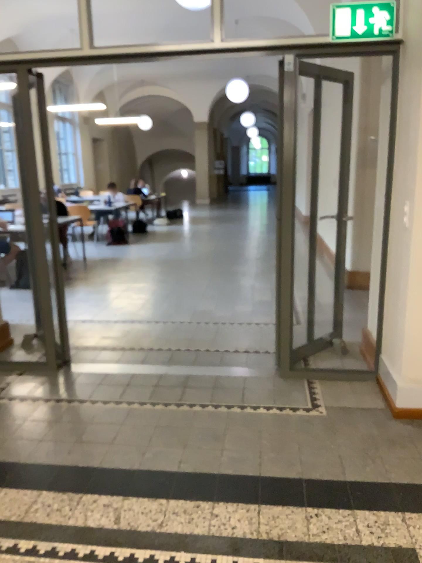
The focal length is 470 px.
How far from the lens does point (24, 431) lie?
270 cm

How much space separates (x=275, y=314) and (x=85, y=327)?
1927mm

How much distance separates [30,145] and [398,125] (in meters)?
2.39

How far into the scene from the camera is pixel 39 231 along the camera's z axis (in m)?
3.35

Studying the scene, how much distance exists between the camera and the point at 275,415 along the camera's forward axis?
2842 millimetres

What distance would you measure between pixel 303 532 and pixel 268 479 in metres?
0.35

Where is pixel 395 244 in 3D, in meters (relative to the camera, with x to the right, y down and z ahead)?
(1.13, -0.19, 2.86)

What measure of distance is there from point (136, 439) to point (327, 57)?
253cm

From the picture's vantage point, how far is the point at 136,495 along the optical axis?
7.07 feet

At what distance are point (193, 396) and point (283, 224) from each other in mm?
1292

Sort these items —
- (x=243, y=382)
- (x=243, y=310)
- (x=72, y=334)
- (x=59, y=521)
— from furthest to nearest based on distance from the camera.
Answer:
(x=243, y=310), (x=72, y=334), (x=243, y=382), (x=59, y=521)

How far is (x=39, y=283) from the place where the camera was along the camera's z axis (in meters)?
3.46

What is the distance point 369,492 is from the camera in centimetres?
214

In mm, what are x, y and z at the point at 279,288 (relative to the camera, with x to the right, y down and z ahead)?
(482, 89, 3285)

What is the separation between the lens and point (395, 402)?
2.73 m

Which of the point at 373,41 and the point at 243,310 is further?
the point at 243,310

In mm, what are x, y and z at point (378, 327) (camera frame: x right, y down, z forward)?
(1164, 363, 3264)

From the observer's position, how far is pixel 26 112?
317 centimetres

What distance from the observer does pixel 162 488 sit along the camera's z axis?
2.19 m

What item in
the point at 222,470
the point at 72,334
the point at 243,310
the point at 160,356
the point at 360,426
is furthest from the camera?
the point at 243,310

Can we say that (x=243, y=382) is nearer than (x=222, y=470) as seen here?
No

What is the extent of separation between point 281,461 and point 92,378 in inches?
62.2

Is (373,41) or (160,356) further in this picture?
(160,356)
